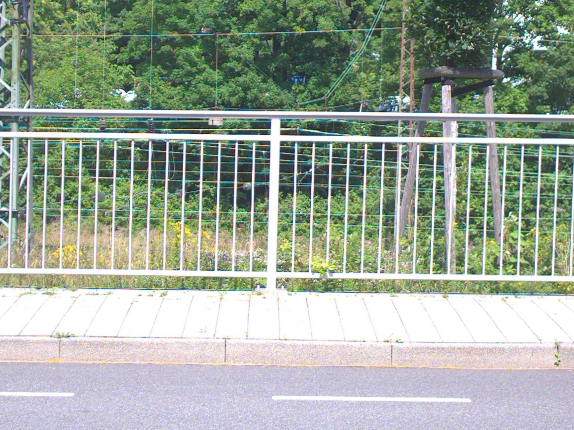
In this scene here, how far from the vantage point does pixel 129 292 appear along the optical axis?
11.8 meters

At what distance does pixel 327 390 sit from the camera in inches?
348

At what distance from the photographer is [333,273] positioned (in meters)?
13.2

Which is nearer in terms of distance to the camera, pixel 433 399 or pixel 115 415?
pixel 115 415

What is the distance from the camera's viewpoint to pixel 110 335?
407 inches

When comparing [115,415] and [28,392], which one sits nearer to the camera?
[115,415]

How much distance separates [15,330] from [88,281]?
1985 mm

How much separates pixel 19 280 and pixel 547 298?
147 inches

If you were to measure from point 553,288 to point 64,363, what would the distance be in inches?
163

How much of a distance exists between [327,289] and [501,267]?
9.36 ft

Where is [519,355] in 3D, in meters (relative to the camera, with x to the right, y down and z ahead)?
(1.39, 0.84, 10.31)

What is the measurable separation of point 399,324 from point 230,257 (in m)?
2.61

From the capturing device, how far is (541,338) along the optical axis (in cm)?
1036

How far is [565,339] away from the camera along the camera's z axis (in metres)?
10.3

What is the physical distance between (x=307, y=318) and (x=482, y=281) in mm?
2849

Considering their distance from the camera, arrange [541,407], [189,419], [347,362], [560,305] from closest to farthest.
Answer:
1. [189,419]
2. [541,407]
3. [347,362]
4. [560,305]

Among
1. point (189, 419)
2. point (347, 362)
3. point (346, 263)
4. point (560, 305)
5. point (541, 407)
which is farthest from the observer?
point (346, 263)

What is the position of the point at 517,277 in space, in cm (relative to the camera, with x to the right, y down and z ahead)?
(181, 48, 1351)

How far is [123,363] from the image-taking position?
971cm

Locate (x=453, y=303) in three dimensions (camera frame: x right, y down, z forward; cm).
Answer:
(112, 59, 1159)

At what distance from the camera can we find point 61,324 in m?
10.5

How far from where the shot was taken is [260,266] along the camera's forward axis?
41.0 ft

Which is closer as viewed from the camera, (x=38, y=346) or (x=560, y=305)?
(x=38, y=346)
